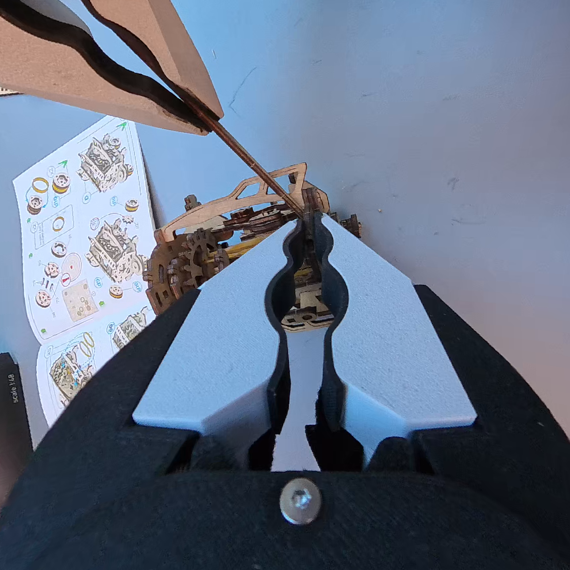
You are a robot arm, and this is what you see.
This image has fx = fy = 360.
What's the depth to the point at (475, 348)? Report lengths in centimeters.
About 7.7cm

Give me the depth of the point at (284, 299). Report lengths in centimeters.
About 10.5cm

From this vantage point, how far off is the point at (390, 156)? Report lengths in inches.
About 7.5in

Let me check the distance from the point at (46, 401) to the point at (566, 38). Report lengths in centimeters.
About 40.5cm

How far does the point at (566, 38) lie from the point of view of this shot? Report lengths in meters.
About 0.154m

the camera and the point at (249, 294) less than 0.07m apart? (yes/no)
No

